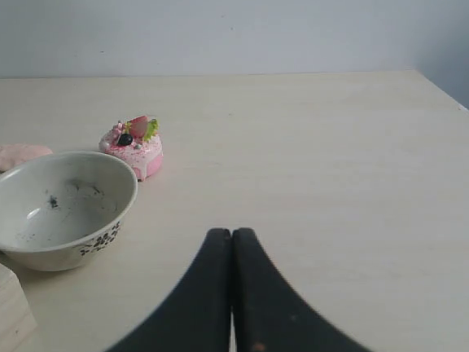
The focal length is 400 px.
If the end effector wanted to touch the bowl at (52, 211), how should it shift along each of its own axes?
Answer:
160 mm left / 112 mm down / 228 mm forward
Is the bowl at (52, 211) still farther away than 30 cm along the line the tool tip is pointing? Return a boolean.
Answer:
false
